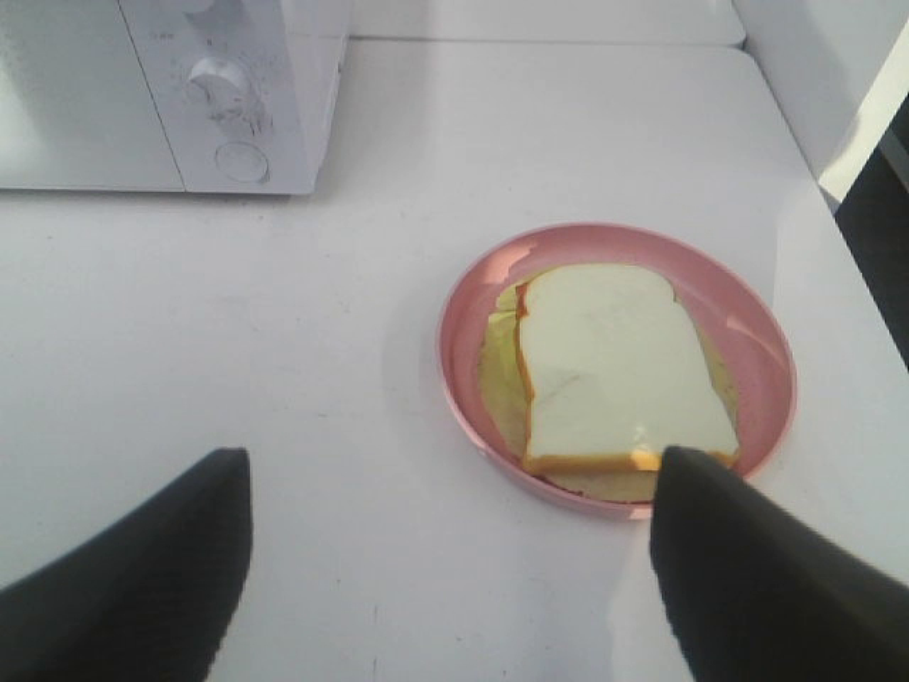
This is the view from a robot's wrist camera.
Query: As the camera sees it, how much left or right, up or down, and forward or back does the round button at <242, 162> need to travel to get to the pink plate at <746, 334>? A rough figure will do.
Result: right by 332mm, down by 119mm, back by 49mm
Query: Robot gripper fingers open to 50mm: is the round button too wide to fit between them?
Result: no
